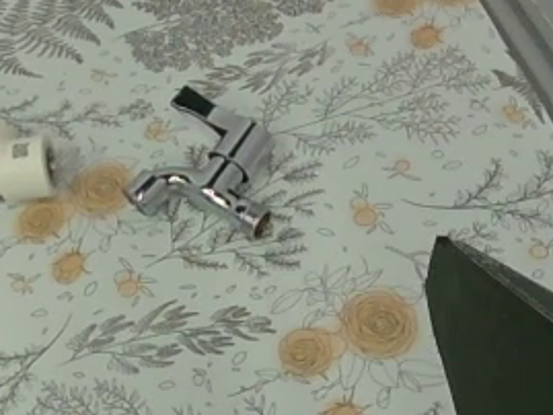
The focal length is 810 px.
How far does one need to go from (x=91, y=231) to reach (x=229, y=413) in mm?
138

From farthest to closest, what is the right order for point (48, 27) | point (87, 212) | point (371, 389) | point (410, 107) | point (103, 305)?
1. point (48, 27)
2. point (410, 107)
3. point (87, 212)
4. point (103, 305)
5. point (371, 389)

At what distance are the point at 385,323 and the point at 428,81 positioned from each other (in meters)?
0.171

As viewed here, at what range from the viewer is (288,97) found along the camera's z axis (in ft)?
1.693

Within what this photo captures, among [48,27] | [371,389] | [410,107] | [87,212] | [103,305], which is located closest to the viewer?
[371,389]

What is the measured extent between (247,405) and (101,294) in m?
0.104

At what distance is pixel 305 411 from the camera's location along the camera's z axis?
405 mm

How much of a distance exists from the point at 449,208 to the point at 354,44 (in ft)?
0.457

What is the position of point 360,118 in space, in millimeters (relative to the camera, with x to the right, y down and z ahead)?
(51, -56, 503)

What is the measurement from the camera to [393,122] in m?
0.500

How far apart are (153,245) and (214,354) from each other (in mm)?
77

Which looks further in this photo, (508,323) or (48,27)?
(48,27)

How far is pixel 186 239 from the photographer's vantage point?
462 millimetres

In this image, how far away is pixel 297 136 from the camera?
49.8 cm

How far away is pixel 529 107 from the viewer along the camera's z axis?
0.501m

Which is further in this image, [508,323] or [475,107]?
[475,107]

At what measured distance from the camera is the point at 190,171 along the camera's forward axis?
0.471 metres

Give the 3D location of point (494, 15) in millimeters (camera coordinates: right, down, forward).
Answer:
(147, -131, 553)

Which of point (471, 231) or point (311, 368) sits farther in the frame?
point (471, 231)

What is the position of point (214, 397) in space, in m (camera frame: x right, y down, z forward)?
(-0.032, 0.096, 0.411)

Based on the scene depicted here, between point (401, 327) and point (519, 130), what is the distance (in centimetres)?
15.0

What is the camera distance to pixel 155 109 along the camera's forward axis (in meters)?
0.516

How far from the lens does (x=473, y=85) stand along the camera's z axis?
20.21 inches
